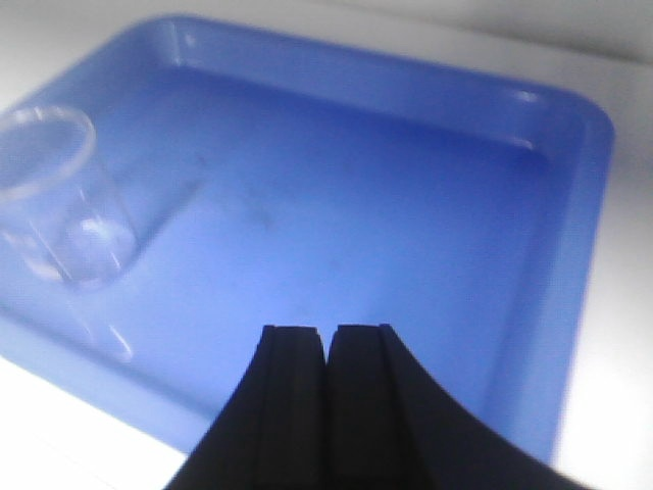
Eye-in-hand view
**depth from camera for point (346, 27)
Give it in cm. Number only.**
41.8

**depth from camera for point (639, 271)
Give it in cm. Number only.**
25.4

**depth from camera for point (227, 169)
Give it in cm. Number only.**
31.9

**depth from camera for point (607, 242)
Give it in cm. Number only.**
26.6

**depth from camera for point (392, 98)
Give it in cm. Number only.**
34.5

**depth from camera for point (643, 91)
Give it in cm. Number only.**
35.3

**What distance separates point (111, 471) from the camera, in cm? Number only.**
20.3

